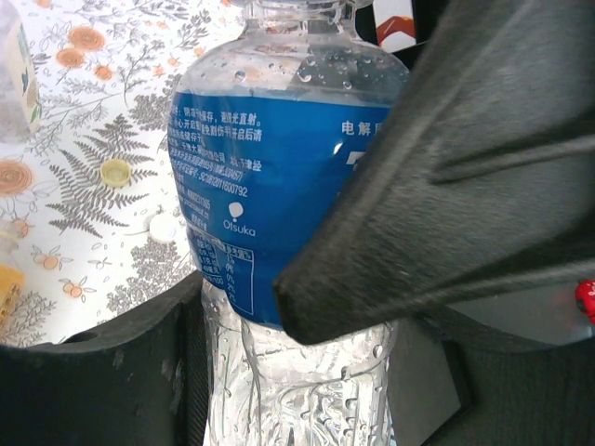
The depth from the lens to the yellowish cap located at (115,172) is 15.8 inches.
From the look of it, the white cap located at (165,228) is 15.7 inches from the camera.
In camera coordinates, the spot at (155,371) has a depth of 3.1 inches.
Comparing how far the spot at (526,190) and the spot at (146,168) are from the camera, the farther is the spot at (146,168).
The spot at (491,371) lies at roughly 2.5 inches from the camera.
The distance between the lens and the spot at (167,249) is 15.4 inches.
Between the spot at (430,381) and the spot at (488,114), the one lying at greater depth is the spot at (430,381).
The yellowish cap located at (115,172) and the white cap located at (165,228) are 3.3 inches apart.
